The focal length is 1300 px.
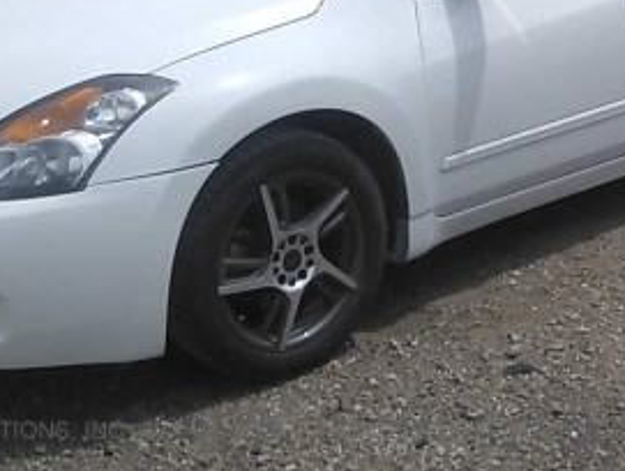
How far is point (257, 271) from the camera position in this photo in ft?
12.0

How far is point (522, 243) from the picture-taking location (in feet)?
15.6

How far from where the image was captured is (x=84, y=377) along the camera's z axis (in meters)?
3.81

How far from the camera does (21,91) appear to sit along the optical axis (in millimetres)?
3425

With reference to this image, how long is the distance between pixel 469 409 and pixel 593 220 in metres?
1.62

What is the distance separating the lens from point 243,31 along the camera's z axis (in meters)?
3.60

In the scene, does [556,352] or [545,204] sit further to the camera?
[545,204]

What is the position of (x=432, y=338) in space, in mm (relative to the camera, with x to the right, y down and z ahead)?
(367, 313, 4012)

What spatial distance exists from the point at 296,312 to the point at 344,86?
2.16 ft

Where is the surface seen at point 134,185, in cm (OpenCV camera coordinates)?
(-45, -13, 331)

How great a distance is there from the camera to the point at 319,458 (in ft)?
11.0

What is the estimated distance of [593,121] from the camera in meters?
4.43

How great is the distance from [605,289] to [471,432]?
109 cm

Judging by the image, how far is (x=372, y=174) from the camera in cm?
385

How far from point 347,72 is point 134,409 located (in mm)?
1107

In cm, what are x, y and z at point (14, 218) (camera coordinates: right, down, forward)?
(-74, -4, 324)

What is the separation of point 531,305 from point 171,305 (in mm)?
1310

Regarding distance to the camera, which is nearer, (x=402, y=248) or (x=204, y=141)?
(x=204, y=141)

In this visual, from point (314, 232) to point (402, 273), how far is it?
0.87 m

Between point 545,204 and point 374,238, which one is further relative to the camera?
point 545,204

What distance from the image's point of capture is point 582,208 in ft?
16.7
